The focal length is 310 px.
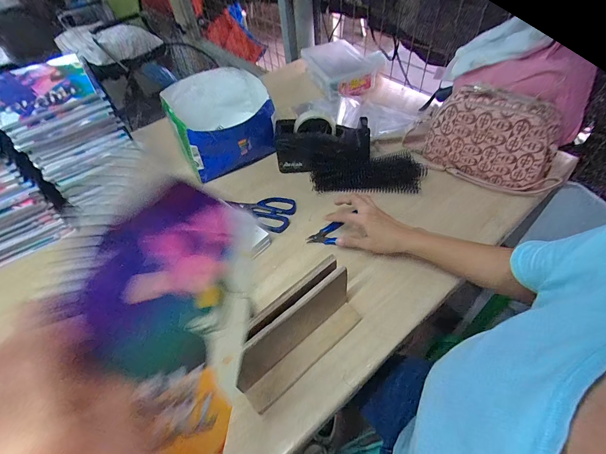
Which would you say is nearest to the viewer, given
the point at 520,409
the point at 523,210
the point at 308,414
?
the point at 520,409

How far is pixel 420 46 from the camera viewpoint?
1.011m

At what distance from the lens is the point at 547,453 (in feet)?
0.606

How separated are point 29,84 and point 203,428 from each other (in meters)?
0.686

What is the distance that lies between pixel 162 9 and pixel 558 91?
230.7cm

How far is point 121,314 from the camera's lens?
0.184m

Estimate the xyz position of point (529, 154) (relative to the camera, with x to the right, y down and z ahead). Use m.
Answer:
(0.426, -0.136, 0.584)

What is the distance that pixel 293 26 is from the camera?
3.455 ft

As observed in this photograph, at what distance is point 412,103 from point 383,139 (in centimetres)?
29.9

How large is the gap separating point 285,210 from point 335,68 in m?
0.566

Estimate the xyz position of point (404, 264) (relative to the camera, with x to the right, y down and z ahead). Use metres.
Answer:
(0.174, 0.064, 0.533)

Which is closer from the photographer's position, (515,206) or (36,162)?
(36,162)

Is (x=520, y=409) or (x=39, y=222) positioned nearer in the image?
(x=520, y=409)

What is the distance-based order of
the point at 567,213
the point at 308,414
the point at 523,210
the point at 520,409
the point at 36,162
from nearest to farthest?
1. the point at 520,409
2. the point at 308,414
3. the point at 36,162
4. the point at 523,210
5. the point at 567,213

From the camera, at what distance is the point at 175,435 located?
203 millimetres

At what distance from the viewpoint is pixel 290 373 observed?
0.434 meters

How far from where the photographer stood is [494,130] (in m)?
0.591

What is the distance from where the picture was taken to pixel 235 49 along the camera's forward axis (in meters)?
1.642

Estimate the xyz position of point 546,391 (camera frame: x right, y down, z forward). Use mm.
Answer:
(161, 109, 205)

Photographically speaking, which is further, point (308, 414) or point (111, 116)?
point (111, 116)

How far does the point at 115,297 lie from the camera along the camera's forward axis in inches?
7.19

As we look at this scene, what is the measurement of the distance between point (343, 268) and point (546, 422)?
0.817 ft

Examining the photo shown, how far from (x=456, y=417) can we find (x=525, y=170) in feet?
1.775
